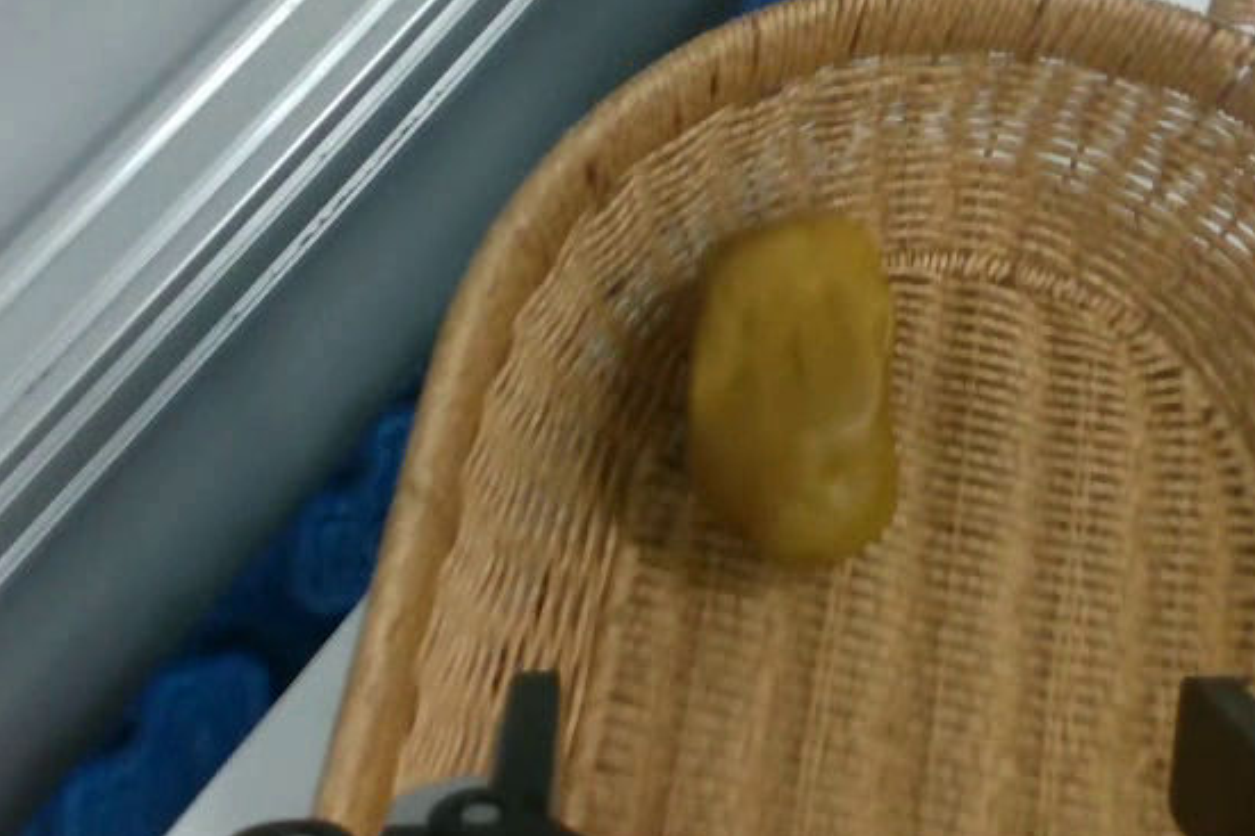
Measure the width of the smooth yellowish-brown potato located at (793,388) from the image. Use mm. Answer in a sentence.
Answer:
The true width of the smooth yellowish-brown potato located at (793,388) is 50 mm.
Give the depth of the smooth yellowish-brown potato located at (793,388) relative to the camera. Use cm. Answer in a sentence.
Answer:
Along the camera's viewing axis, the smooth yellowish-brown potato located at (793,388) is 33.6 cm out.
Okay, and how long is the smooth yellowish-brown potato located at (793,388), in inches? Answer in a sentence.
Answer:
The estimated length of the smooth yellowish-brown potato located at (793,388) is 3.6 in.
